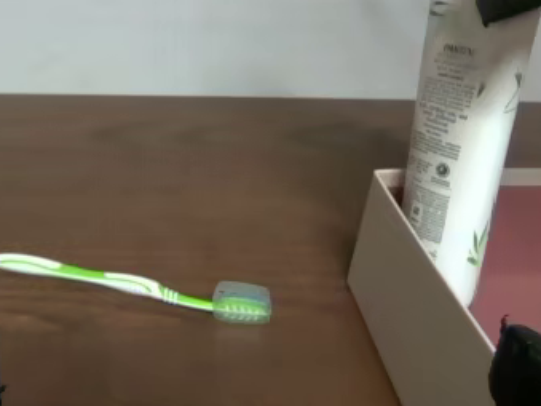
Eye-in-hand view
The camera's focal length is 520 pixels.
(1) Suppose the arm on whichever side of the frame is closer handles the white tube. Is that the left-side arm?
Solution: No
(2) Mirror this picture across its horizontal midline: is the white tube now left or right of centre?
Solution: Right
